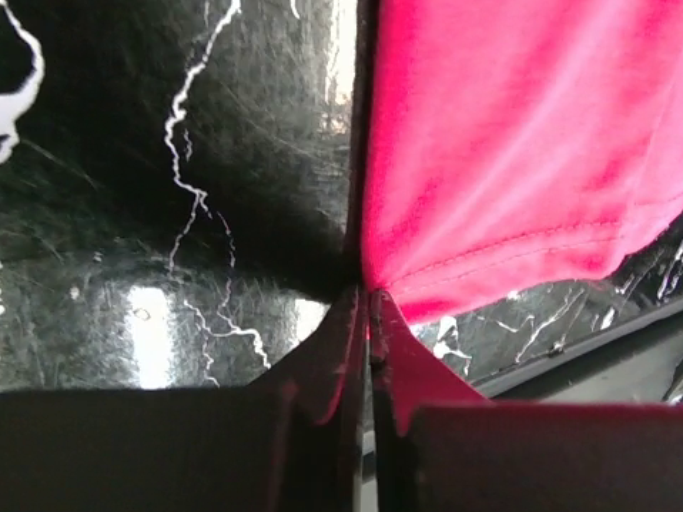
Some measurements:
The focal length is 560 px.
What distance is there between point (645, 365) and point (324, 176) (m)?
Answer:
0.307 m
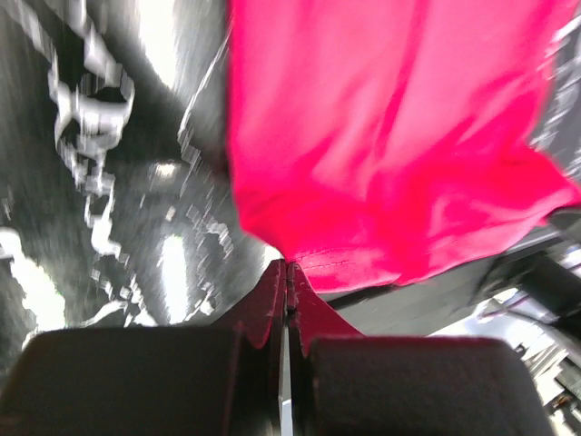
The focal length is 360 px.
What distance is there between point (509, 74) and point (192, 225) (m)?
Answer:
0.213 m
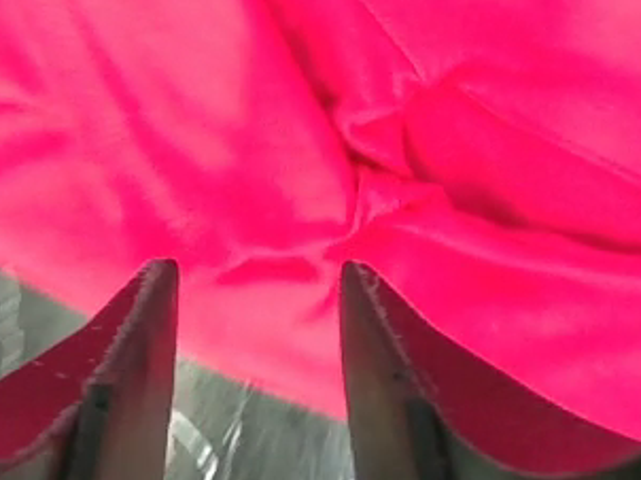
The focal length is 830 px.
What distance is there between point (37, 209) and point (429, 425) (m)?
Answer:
0.200 m
